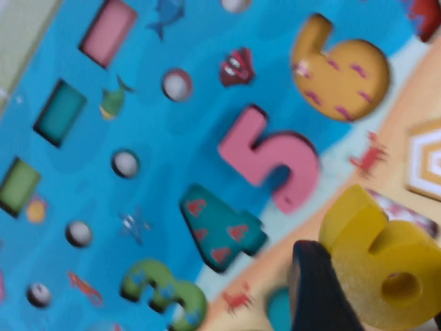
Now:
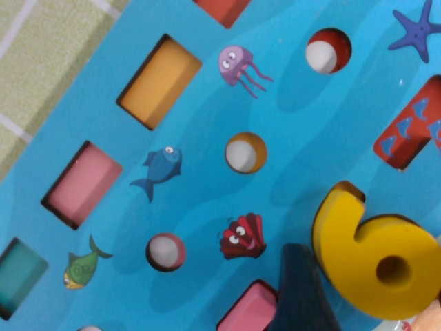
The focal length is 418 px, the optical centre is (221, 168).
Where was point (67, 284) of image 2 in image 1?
[103, 114]
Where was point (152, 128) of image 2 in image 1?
out of view
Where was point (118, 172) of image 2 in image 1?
[135, 20]
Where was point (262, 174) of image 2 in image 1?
[250, 11]
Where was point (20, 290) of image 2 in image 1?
[67, 124]
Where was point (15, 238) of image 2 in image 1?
[60, 80]
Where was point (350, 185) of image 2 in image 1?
[323, 16]
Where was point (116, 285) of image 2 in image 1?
[139, 113]
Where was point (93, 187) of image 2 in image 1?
[116, 35]
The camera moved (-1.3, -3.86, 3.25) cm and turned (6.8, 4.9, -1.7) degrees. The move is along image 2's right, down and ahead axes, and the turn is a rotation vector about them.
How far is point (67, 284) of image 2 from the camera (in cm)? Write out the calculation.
In image 1: (103, 114)
Lens distortion: small
Corrected for the turn = (103, 114) rotated by (-6.8, -4.9, 1.7) degrees = (66, 159)
Disparity in y = 159 − 284 = -125 px
Pixels from centre = 159 − 168 = -9 px
Depth = (focal length × move down − pixels from centre × move ahead) / disparity = (418 × (-3.86) − (-9) × 3.25) / (-125) = (-1613.48 − (-29.25)) / (-125) = -1584.23 / (-125) = 12.7 cm
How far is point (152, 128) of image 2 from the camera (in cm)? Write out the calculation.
In image 1: out of view, so can't triangulate
Estimated depth ≈ 12.5 cm
